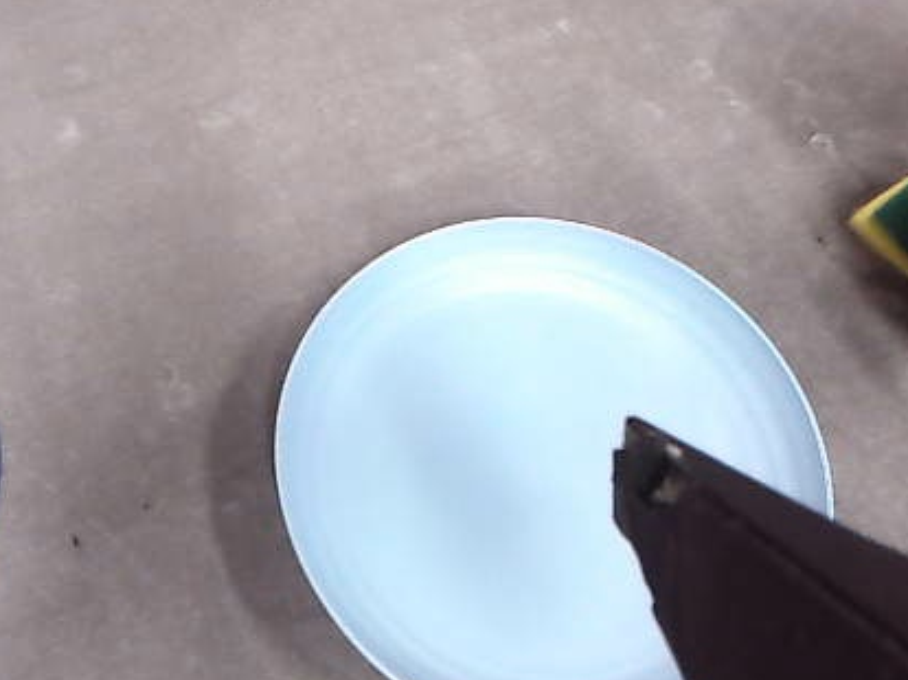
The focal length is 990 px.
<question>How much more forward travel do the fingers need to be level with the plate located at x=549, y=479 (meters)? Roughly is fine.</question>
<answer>The plate located at x=549, y=479 is 0.21 meters ahead.</answer>
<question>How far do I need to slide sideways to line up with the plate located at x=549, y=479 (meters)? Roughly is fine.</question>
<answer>It's 0.09 meters to the right.</answer>
